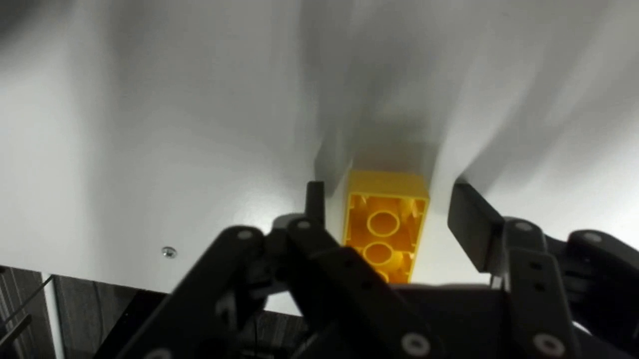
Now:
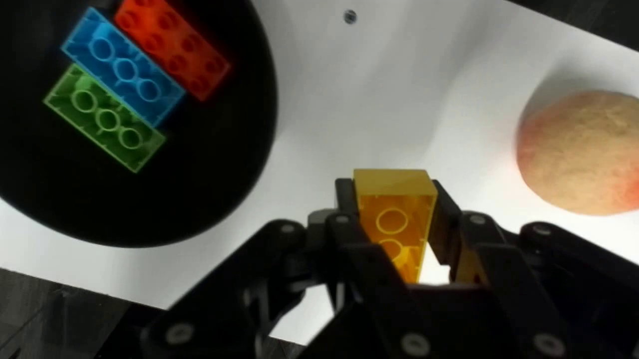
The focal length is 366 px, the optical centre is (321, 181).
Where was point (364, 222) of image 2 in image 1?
on the gripper
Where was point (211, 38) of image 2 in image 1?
out of view
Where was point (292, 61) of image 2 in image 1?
out of view
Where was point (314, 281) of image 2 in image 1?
on the gripper
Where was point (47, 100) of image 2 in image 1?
out of view
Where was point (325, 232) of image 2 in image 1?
on the gripper
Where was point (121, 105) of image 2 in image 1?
out of view
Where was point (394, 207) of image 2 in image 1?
moved
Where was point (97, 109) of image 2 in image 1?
out of view
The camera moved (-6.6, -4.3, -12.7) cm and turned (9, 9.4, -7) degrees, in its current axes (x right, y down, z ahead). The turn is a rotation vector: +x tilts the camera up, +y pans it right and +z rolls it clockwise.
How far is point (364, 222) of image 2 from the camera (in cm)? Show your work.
Match in image 1: it moves with the camera, so can't triangulate
Estimated depth ≈ 12.3 cm
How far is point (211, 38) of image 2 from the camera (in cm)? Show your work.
Match in image 1: out of view, so can't triangulate
Estimated depth ≈ 21.1 cm
